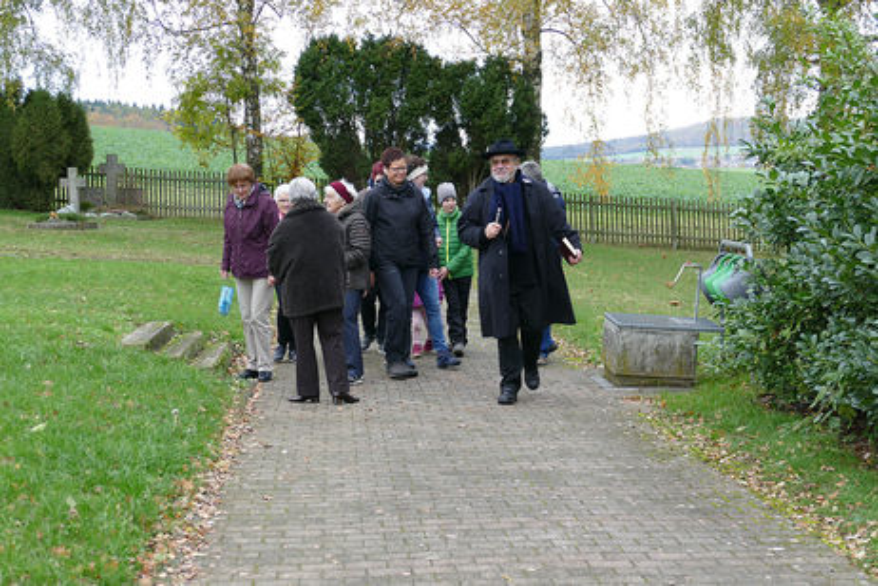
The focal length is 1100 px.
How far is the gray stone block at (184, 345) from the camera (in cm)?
1056.2
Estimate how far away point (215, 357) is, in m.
10.379
